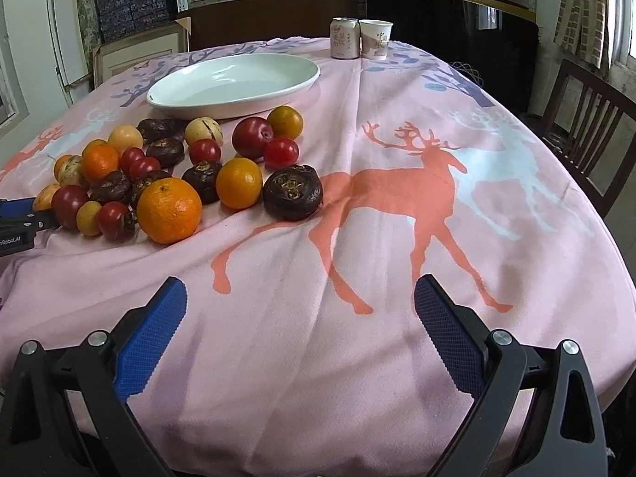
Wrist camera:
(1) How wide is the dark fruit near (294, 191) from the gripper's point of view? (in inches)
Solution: Roughly 1.7 inches
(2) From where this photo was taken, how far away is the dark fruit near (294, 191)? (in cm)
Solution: Roughly 19.6 centimetres
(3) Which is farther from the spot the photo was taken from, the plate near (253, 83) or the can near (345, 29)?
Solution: The can
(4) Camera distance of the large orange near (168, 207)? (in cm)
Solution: Roughly 16.7 centimetres
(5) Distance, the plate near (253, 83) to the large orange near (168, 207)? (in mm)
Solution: Roughly 320 millimetres
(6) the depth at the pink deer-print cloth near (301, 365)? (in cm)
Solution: Roughly 11.2 centimetres
